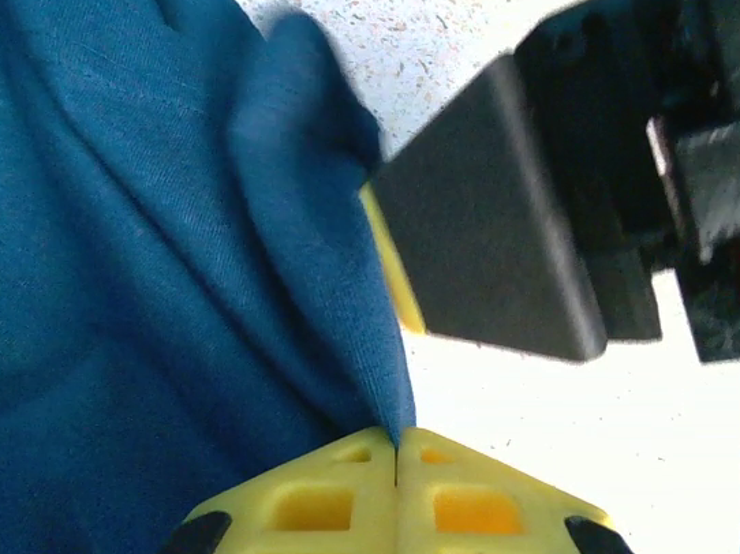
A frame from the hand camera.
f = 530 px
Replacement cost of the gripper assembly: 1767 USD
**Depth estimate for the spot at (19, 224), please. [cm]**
12.4 cm

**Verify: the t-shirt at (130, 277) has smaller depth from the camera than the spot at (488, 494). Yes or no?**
no

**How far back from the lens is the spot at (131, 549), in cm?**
12.0 cm

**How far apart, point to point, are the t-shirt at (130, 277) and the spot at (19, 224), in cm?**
3.0 cm

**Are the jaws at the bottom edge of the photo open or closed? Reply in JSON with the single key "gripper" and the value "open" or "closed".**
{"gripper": "closed"}

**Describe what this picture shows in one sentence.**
A yellow gripper at the bottom edge meets a rumpled piece of blue fabric on a pale speckled surface, with a black and yellow mechanical part at the right.

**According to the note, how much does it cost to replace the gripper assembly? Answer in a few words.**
1767 USD

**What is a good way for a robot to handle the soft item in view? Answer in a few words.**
Pinch an edge and lift gently

